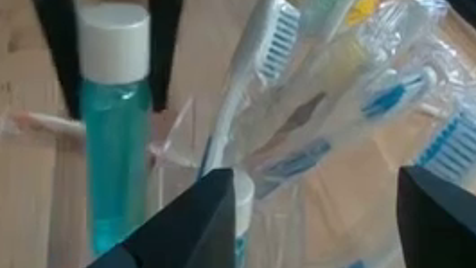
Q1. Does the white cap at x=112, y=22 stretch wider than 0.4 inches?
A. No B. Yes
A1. B

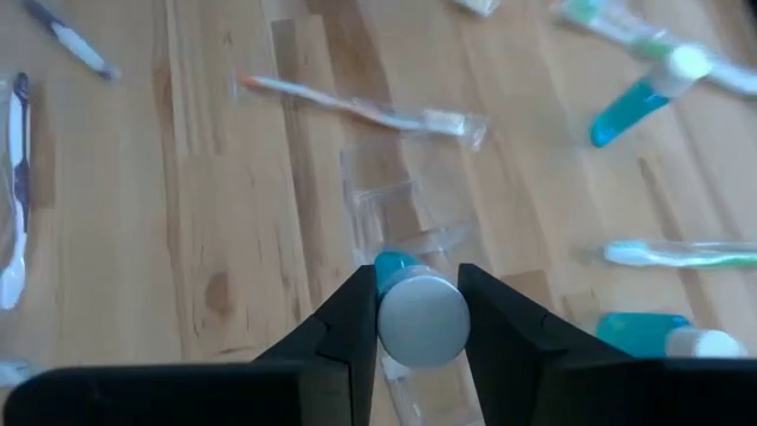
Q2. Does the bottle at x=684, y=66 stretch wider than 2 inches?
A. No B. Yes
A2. A

